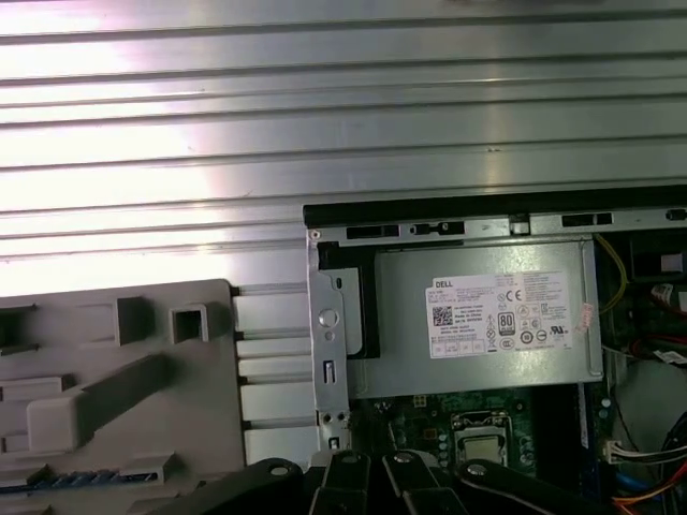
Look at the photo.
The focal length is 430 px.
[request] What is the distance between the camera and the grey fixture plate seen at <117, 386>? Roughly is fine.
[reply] Approx. 29 cm
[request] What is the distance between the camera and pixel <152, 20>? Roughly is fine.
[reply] Approx. 39 cm
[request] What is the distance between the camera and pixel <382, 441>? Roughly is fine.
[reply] Approx. 36 cm
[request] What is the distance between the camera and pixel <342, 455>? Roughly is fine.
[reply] Approx. 11 cm
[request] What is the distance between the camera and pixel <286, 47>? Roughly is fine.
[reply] Approx. 39 cm
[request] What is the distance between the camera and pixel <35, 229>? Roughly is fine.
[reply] Approx. 38 cm
